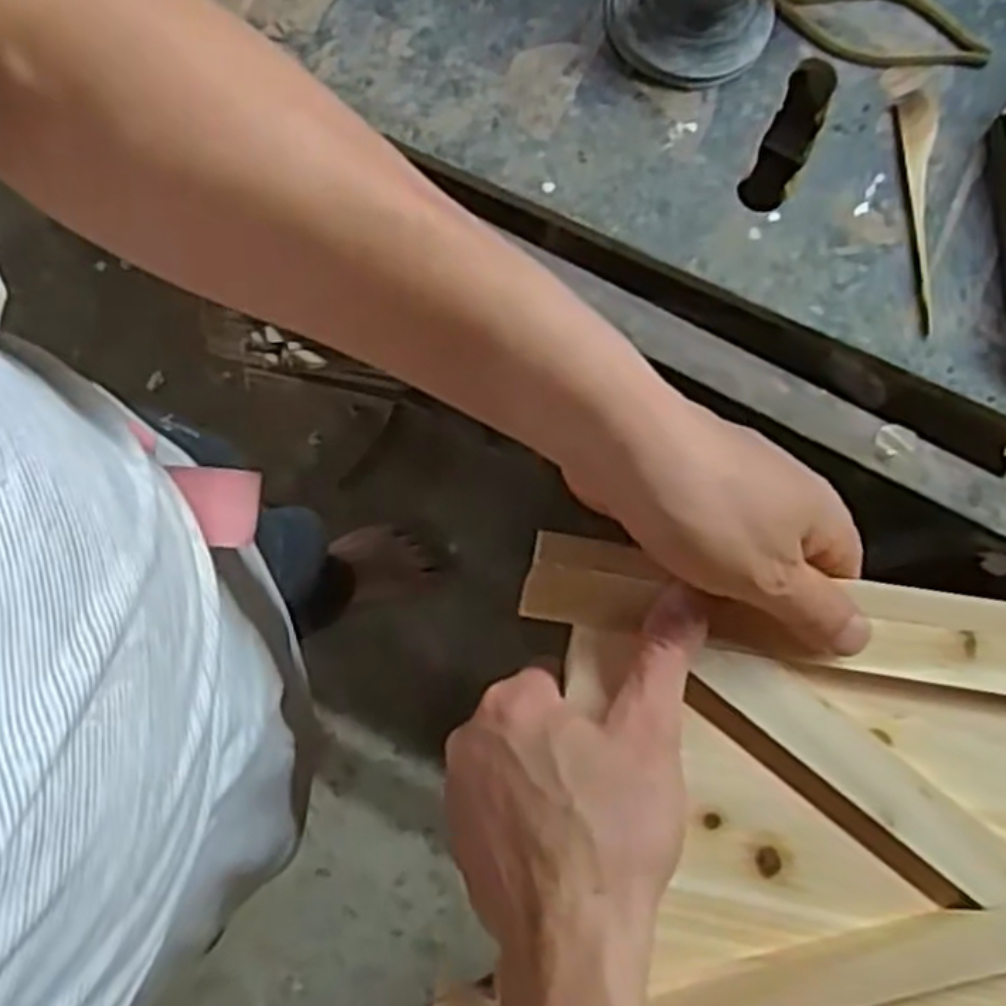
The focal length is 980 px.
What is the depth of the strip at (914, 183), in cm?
67.5
